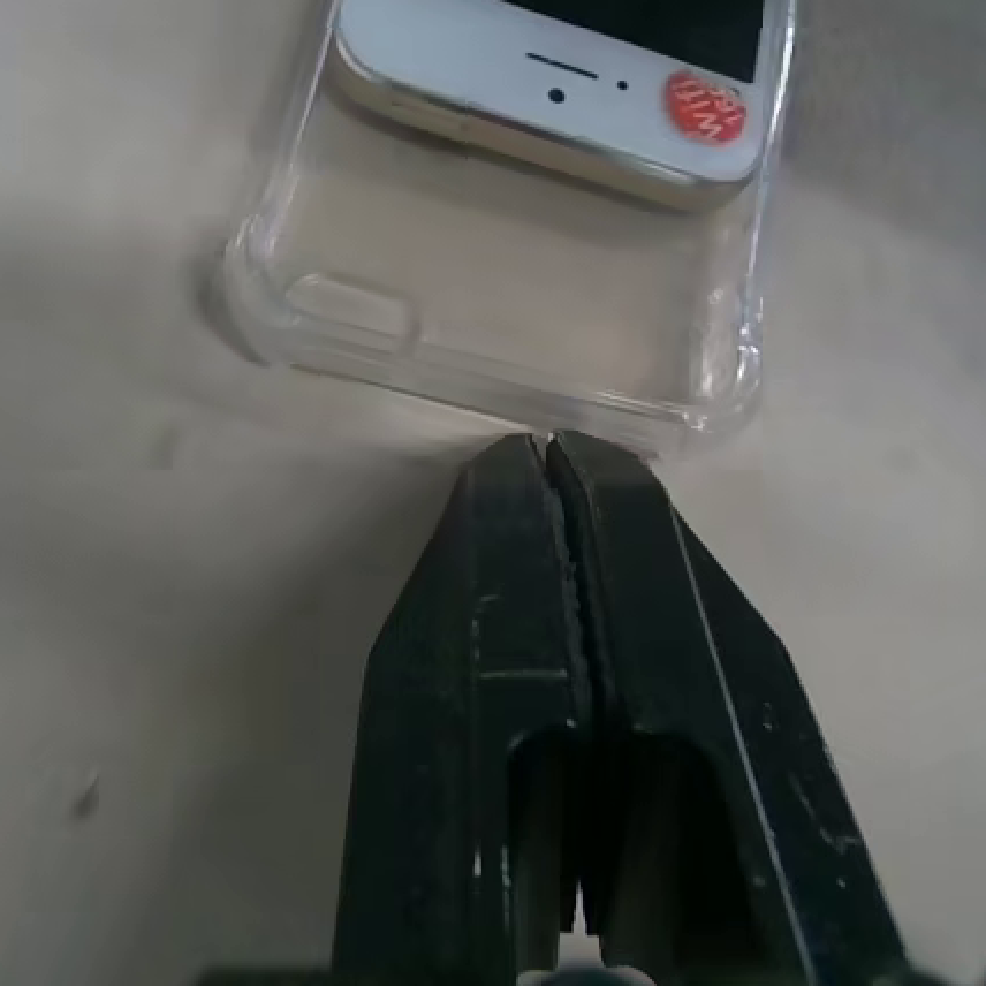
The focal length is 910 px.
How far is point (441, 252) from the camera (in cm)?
10.8
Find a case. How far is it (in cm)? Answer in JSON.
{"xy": [399, 259], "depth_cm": 10.6}
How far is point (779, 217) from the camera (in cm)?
12.0
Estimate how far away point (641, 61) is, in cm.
11.2
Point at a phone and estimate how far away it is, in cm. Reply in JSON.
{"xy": [583, 28], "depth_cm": 11.1}
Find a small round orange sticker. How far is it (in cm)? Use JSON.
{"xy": [710, 116], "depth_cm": 11.2}
